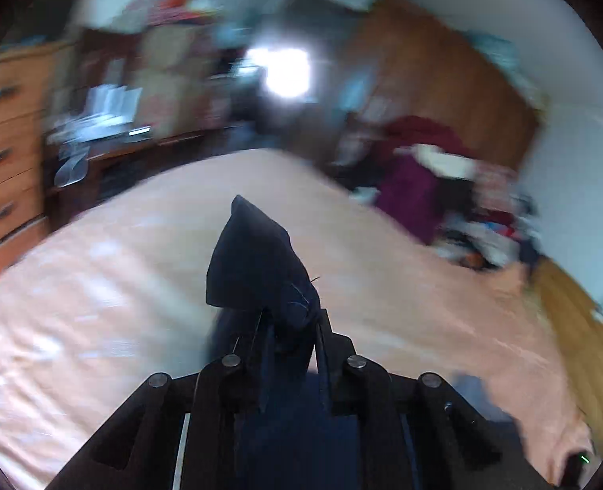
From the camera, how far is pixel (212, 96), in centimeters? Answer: About 137.3 cm from the camera.
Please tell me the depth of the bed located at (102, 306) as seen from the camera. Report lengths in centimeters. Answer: 18.6 cm, roughly.
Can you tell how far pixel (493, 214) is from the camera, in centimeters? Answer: It's roughly 139.5 cm from the lens.
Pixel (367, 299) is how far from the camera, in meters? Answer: Somewhere near 0.498 m.
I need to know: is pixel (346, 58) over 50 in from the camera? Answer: Yes
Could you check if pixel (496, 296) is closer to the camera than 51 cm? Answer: No
